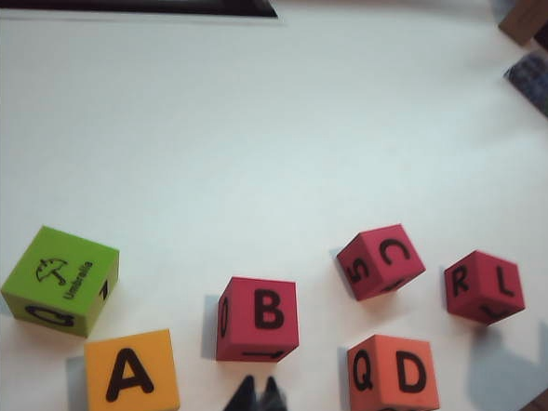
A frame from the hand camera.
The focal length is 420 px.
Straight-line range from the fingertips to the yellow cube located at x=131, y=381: 19 centimeters.
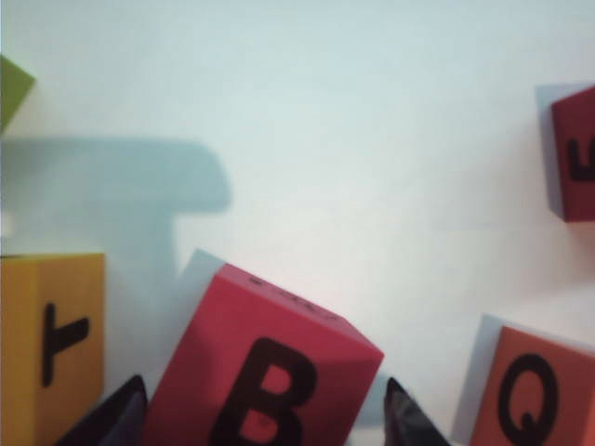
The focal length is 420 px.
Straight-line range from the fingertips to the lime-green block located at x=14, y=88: 13 centimeters.
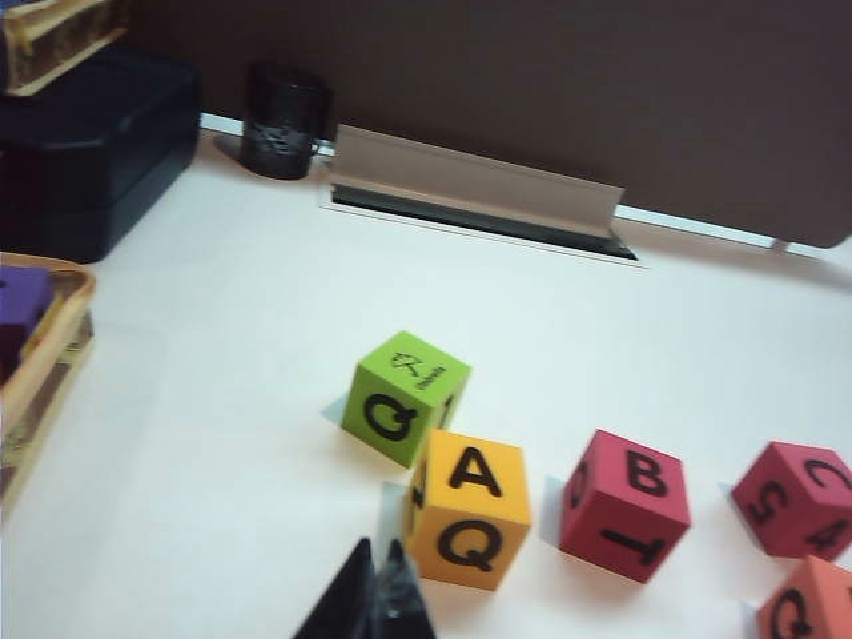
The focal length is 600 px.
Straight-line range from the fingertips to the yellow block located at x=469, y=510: 18 centimeters.
